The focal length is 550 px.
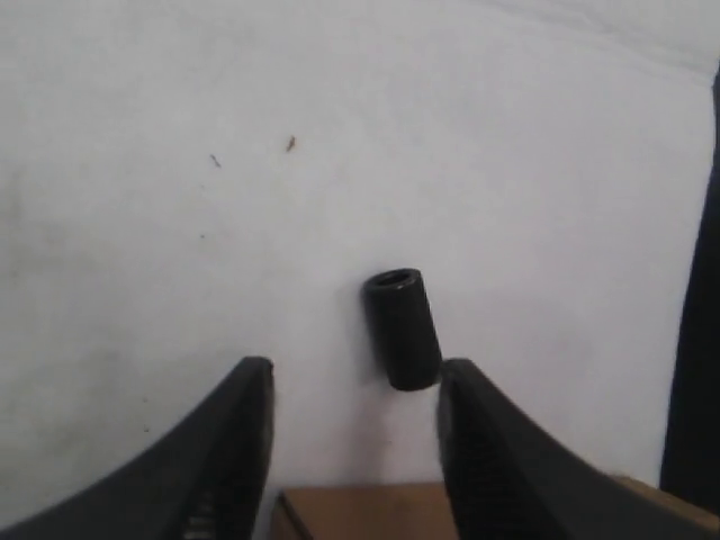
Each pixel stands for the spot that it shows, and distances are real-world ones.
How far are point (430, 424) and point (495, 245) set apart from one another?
6.7 centimetres

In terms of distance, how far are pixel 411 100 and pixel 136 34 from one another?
8.3 cm

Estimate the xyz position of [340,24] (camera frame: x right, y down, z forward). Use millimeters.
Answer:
(-6, -66, 166)

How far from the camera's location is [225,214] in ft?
0.51

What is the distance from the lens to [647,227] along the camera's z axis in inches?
9.12

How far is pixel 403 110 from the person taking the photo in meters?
0.18

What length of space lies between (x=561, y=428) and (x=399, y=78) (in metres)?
0.15

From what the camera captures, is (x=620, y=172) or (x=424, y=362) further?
(x=620, y=172)

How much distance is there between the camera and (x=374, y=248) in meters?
0.18

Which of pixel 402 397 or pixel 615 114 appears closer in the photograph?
pixel 402 397

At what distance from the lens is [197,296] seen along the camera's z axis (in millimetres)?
154

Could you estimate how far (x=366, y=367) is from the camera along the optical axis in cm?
18.0

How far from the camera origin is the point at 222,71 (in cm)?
15.2

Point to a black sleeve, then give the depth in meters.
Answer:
[402,329], 0.168 meters

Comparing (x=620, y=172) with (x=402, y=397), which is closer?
(x=402, y=397)

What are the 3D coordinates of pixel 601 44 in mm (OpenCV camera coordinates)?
(92, -76, 212)

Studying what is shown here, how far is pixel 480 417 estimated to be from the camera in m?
0.09

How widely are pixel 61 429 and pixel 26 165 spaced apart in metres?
0.07
